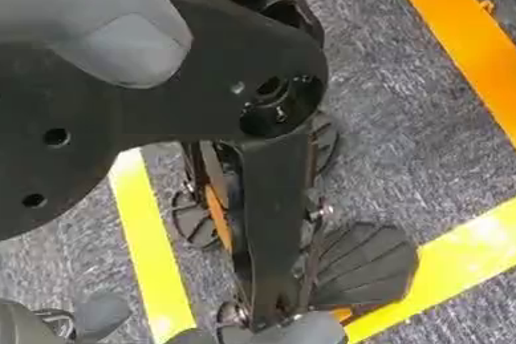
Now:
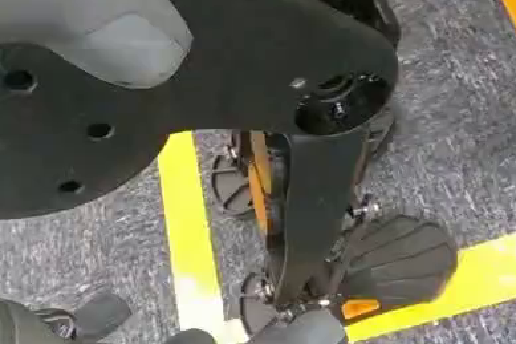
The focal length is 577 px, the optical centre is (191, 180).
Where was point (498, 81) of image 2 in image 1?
[426, 85]
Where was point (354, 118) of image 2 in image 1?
[296, 118]
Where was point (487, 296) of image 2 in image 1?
[451, 287]
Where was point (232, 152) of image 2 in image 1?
[189, 186]
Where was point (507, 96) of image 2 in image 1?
[436, 97]
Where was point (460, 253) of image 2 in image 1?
[420, 249]
